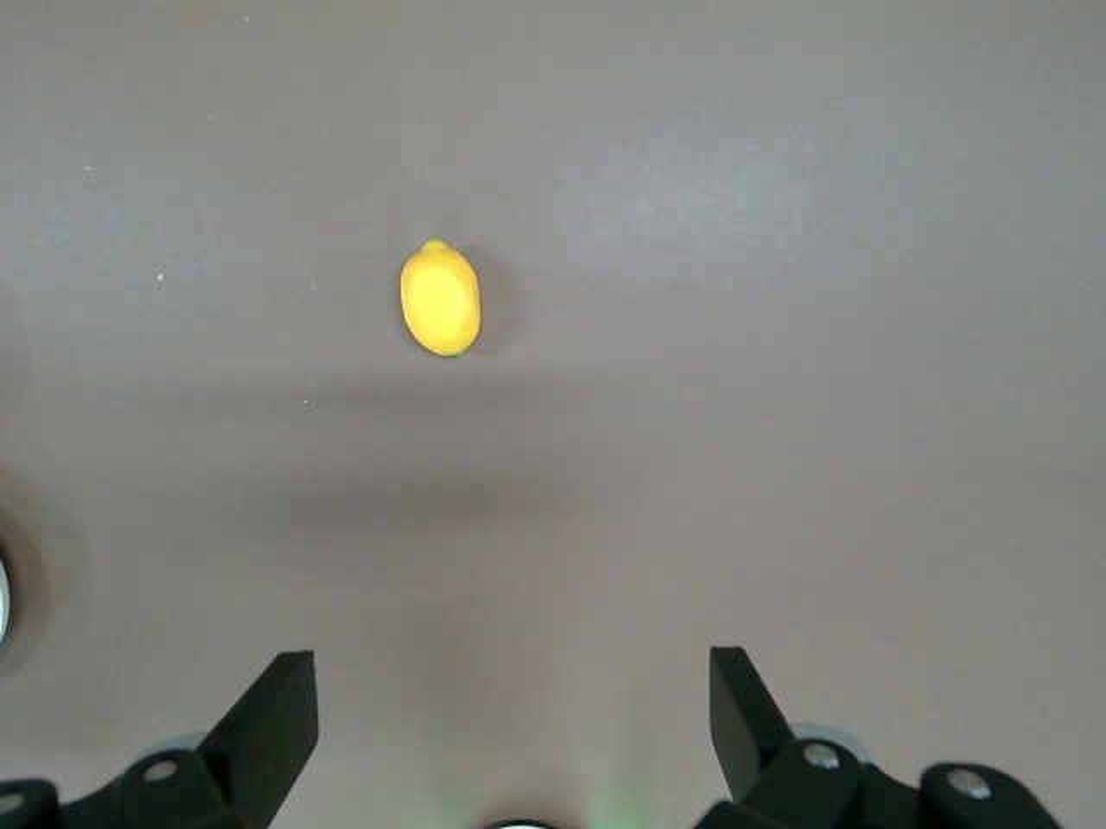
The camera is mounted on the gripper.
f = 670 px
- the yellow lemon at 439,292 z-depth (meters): 0.51
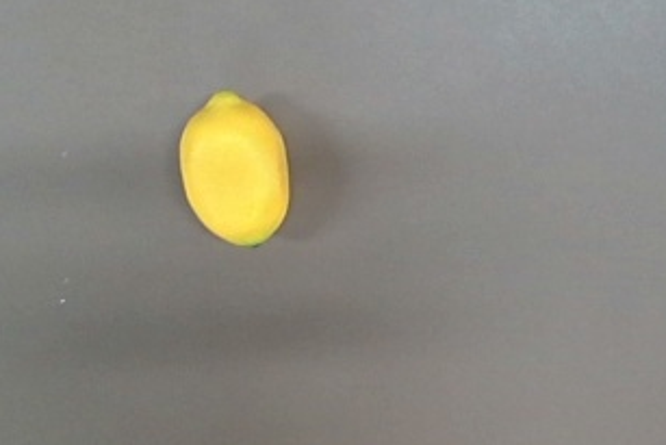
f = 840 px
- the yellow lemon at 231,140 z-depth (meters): 0.47
